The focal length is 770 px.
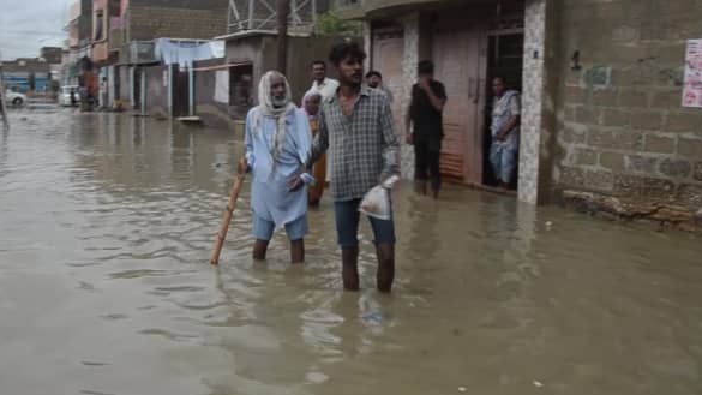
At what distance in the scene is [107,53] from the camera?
4366 centimetres

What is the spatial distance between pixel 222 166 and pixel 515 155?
17.2 ft

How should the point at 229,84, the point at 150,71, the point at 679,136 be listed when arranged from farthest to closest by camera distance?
the point at 150,71 → the point at 229,84 → the point at 679,136

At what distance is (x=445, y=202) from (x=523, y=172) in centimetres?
93

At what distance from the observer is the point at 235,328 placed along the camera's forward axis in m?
4.32

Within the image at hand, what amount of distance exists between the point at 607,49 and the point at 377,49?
14.1 ft

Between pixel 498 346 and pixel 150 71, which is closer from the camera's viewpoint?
pixel 498 346

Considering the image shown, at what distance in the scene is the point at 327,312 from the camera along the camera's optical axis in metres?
4.61

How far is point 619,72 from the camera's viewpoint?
7658 millimetres

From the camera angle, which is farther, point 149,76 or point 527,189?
point 149,76

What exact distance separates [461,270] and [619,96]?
307 centimetres

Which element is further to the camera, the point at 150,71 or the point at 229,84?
the point at 150,71

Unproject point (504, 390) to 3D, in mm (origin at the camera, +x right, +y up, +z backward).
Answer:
(688, -866, -3537)

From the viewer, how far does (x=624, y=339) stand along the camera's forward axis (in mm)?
4255

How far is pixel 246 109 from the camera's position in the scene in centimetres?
2057

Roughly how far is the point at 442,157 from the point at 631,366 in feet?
22.3

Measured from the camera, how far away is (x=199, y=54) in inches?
1047

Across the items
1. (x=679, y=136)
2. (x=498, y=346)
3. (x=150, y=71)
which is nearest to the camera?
(x=498, y=346)

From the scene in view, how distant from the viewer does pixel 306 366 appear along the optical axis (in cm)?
377

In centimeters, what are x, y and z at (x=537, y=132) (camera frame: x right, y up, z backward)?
(203, 71, -855)

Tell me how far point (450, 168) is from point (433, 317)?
5978 mm

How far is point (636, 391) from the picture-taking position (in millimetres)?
3549

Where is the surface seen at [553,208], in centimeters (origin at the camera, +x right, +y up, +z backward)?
(219, -11, -849)
